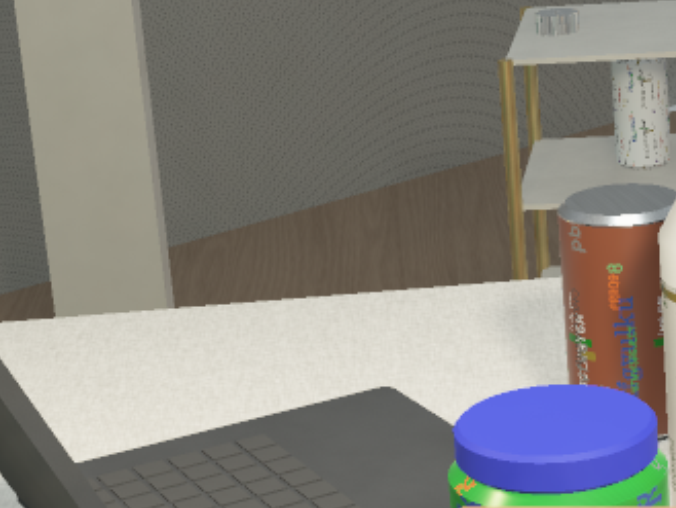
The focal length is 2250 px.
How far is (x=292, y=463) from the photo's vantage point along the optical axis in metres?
1.13

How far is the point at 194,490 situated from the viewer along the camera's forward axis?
110.9cm

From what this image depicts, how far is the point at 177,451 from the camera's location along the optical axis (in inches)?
45.81

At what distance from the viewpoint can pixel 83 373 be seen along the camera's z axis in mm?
1329

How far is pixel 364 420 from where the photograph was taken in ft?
3.88

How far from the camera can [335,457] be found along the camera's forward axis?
1.14 meters

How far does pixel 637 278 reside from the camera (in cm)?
111.9

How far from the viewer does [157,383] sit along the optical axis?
4.266 feet
